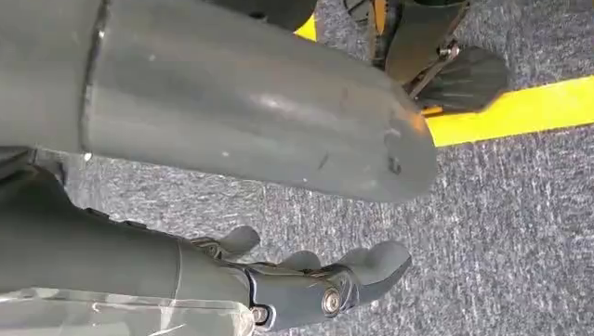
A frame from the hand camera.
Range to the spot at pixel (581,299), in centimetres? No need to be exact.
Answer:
49 cm
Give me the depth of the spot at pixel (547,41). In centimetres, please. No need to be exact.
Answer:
52 cm
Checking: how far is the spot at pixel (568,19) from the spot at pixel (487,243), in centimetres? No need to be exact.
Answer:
32 cm
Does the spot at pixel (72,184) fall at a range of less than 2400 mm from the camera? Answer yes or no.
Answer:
yes
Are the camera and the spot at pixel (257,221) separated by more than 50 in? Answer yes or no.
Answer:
no
